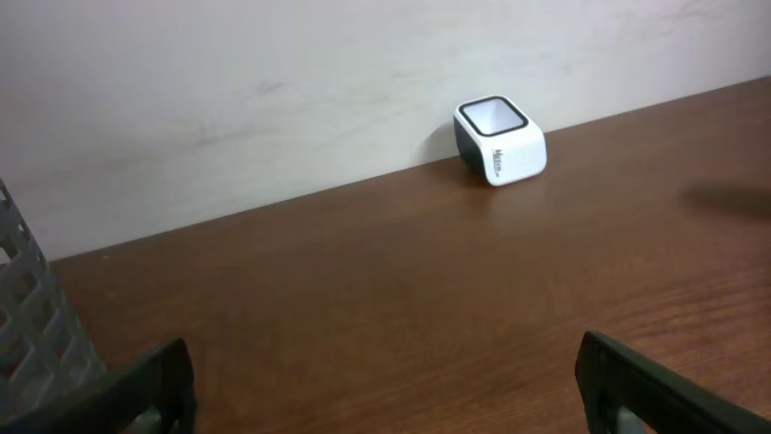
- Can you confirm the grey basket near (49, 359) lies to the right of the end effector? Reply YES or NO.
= NO
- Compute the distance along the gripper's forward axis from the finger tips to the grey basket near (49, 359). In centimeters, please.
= 9.6
